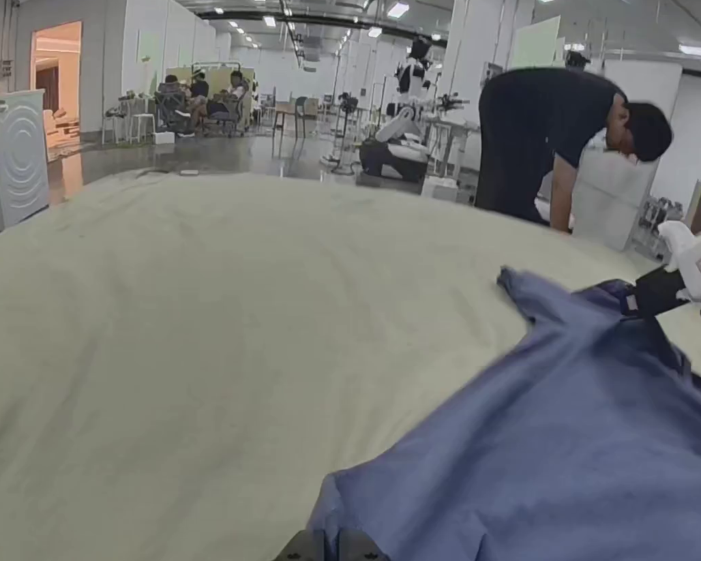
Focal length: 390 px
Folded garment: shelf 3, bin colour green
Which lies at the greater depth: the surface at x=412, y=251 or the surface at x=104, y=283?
The surface at x=412, y=251
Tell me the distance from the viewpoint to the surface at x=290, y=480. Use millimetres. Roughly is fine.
Roughly 196 millimeters
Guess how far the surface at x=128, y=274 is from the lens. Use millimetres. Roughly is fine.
Roughly 403 millimeters
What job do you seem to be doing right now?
I seem to be spreading out or folding a blue garment.
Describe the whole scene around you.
In front of me is a broad surface covered in pale yellow-green cloth, with a blue garment spread over its right side and gripped at the bottom and at the right. Behind it, a person in dark clothes is bending over on the right, and a robot stands near the middle of the room. Farther back, people are sitting on the left in a large white room with ceiling lights and a shiny floor.
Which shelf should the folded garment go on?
It should go on shelf 3.
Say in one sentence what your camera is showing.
A blue garment lies on a pale yellow-green covered surface, held by grippers, with a person bending over and a large bright workspace in the background.
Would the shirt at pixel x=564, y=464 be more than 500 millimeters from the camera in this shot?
No
